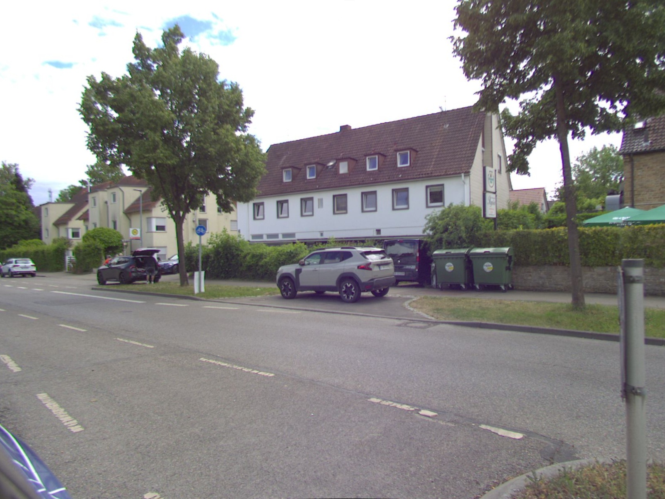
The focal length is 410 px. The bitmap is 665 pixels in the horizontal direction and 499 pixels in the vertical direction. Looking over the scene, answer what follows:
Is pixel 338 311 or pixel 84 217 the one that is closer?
pixel 338 311

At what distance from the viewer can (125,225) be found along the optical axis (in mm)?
43205

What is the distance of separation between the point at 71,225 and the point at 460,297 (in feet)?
187

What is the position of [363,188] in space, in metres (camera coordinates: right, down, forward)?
(2.22, -4.26, 29.82)

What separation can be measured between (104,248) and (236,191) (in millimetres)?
25725

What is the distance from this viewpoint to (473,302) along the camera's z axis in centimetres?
1128

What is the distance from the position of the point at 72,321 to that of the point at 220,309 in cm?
369

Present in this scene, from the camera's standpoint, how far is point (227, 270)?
78.3 ft

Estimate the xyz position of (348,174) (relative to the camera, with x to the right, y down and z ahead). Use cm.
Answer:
(119, -545, 3117)

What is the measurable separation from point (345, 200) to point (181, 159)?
551 inches

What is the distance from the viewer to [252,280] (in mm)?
22495

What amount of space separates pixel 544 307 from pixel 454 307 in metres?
2.16

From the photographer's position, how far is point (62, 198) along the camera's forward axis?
67.2 metres

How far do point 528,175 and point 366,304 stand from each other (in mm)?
5571

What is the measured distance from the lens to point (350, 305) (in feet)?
39.2

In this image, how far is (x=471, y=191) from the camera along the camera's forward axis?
25.9 meters

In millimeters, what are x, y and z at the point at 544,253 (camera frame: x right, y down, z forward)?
(6922, 131, 13214)

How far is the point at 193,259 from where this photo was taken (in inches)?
1034

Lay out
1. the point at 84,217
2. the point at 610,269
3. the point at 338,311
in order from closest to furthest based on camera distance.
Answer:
the point at 338,311 < the point at 610,269 < the point at 84,217

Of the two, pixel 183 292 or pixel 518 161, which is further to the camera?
pixel 183 292

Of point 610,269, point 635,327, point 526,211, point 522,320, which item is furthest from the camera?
point 526,211

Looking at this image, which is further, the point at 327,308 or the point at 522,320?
the point at 327,308

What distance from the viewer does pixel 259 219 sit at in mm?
35873
